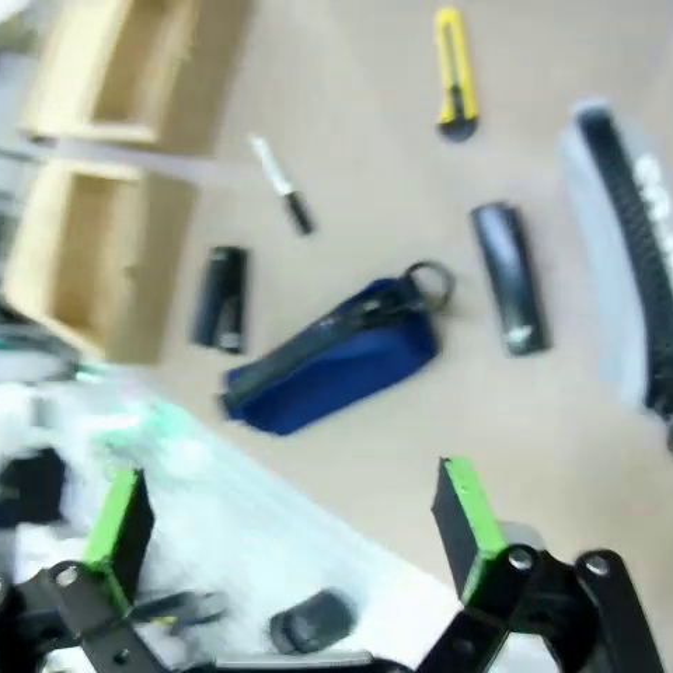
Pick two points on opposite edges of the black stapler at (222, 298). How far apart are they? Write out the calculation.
True size ≈ 5.3 cm
Endpoints: (200, 298), (246, 300)
Size in pixels = √((246 − 200)² + (300 − 298)²) = 46 px
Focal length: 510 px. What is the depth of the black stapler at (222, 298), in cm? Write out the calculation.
Depth = focal length × true size ÷ size in pixels = 510 × 5.3 ÷ 46 = 58.8 cm
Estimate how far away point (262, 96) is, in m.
0.56
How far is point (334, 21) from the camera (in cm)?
49.1
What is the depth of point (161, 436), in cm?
89.3
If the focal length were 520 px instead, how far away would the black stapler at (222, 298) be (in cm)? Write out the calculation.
Depth = focal length × true size ÷ size in pixels = 520 × 5.3 ÷ 46 = 59.9 cm
